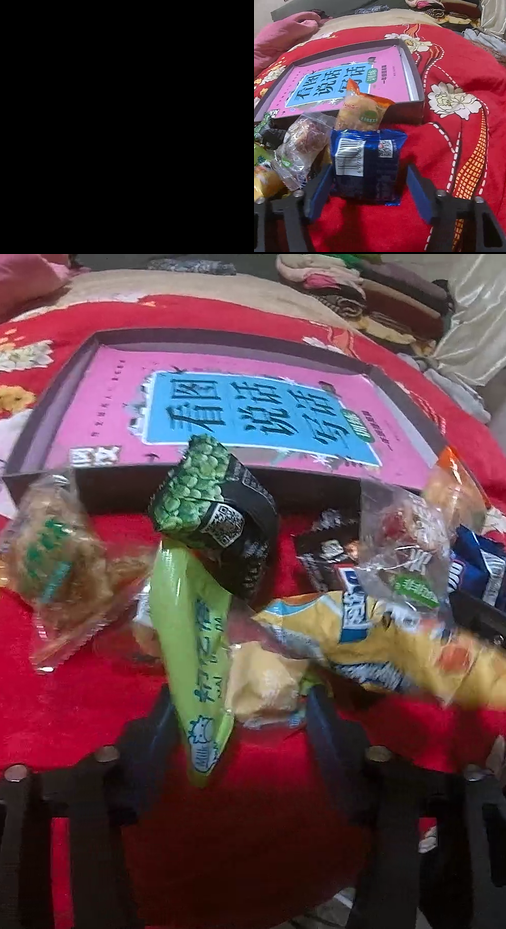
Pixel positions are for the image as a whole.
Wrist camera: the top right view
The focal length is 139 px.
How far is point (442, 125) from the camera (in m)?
0.136
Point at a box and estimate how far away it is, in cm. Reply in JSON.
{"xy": [417, 89], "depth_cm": 16.3}
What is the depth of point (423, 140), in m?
0.132
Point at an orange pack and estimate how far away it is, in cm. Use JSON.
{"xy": [365, 111], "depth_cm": 12.1}
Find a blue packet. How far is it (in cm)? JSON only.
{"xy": [368, 161], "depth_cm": 10.2}
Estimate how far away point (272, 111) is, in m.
0.235
